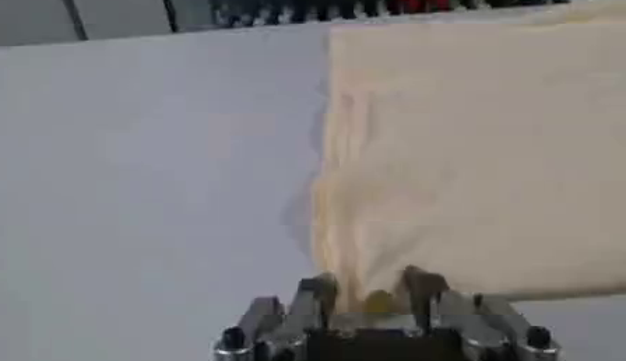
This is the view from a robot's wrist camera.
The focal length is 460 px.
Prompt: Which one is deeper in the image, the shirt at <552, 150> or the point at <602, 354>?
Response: shirt at <552, 150>

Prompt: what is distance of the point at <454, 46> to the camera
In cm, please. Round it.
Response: 46

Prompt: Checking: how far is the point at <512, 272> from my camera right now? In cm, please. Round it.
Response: 22

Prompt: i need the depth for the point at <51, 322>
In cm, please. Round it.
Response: 24

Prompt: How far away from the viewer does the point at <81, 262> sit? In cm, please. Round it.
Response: 28

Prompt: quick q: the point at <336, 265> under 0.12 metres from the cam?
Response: no

